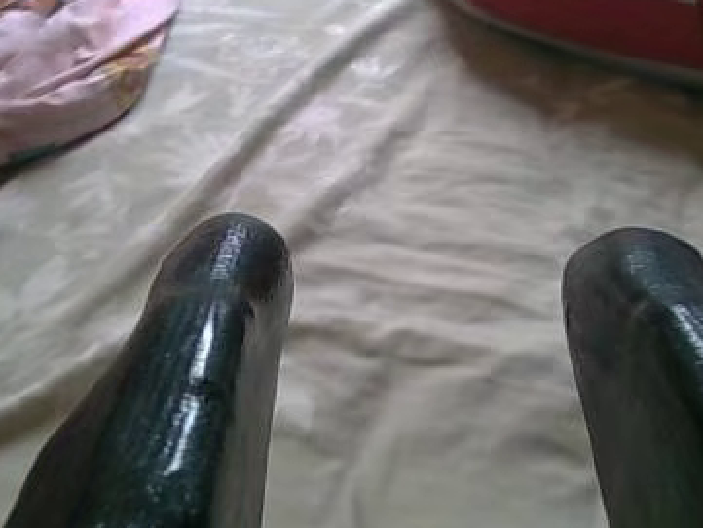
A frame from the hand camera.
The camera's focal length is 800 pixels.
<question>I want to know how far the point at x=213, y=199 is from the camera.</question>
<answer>Around 59.3 cm.</answer>
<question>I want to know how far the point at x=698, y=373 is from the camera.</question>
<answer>Around 6.8 cm.</answer>
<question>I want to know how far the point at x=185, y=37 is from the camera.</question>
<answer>Around 74.6 cm.</answer>
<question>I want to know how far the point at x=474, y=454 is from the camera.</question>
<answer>Around 46.8 cm.</answer>
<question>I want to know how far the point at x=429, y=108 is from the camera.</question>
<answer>Around 72.7 cm.</answer>
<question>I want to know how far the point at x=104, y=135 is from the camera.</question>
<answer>Around 62.5 cm.</answer>
